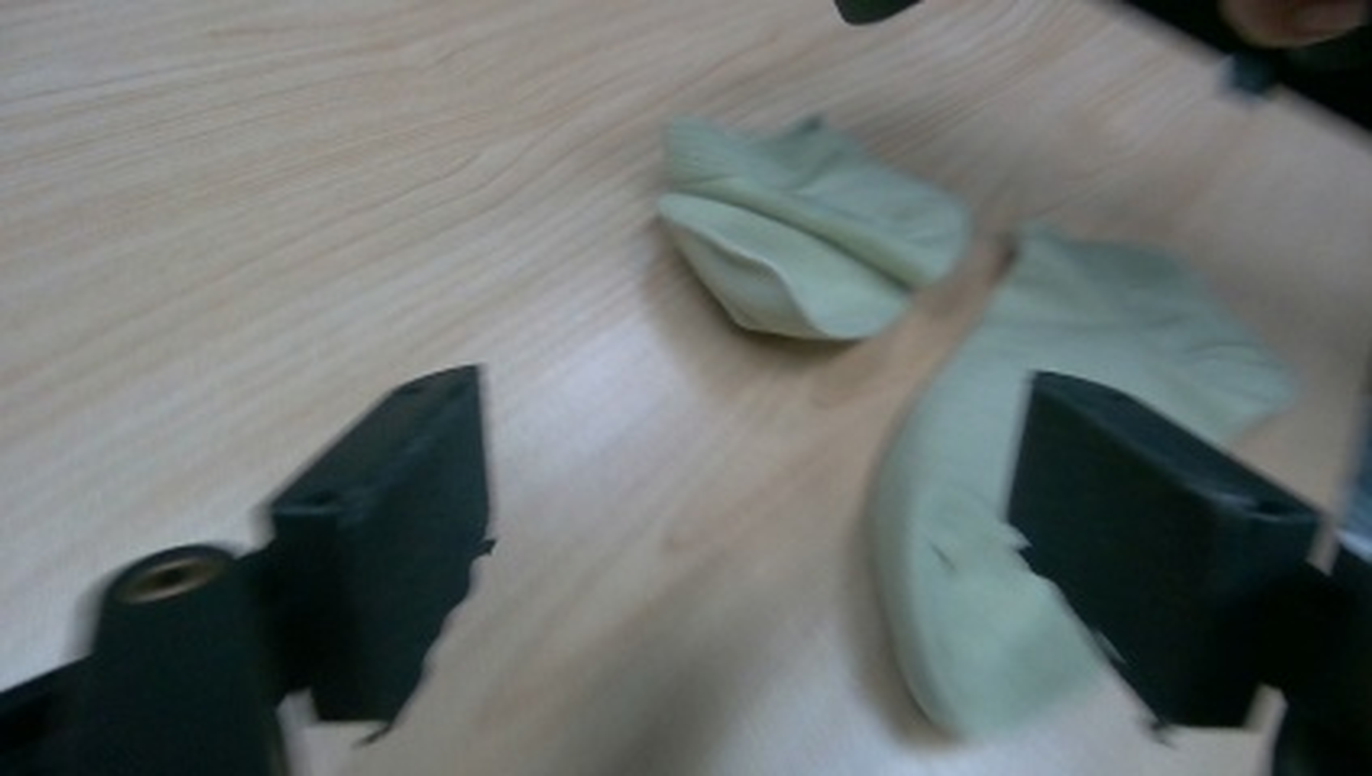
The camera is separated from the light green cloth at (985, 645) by 15.1 cm.
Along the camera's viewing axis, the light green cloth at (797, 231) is 19.8 cm out.
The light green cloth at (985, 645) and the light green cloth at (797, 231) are 11.5 cm apart.
